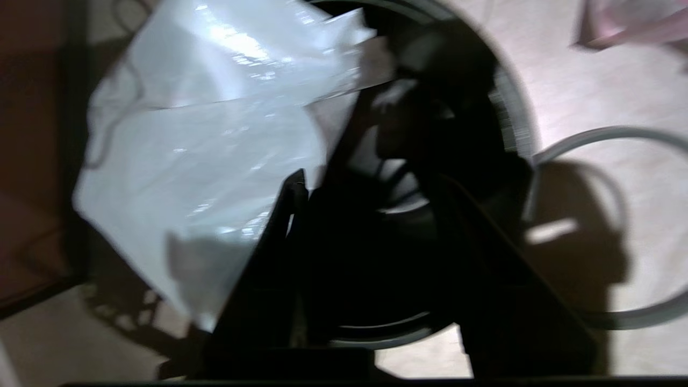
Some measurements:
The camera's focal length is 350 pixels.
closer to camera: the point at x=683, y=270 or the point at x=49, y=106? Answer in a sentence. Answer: Between the point at x=683, y=270 and the point at x=49, y=106, the one closer to the camera is the point at x=683, y=270.
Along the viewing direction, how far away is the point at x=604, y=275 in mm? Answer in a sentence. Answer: The distance between the camera and the point at x=604, y=275 comes out to 408 mm.
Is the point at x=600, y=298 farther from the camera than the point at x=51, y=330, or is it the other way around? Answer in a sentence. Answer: In this photo, of the point at x=600, y=298 and the point at x=51, y=330, the more distant one is the point at x=51, y=330.
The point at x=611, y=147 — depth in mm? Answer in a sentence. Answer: The image puts the point at x=611, y=147 at a depth of 382 mm.
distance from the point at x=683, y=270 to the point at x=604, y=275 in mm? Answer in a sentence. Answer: As the crow flies, the point at x=683, y=270 to the point at x=604, y=275 is 76 mm.
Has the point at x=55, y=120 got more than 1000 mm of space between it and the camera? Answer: No
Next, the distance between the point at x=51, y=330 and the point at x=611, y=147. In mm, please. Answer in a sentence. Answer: The 3D distance between the point at x=51, y=330 and the point at x=611, y=147 comes to 1046 mm.
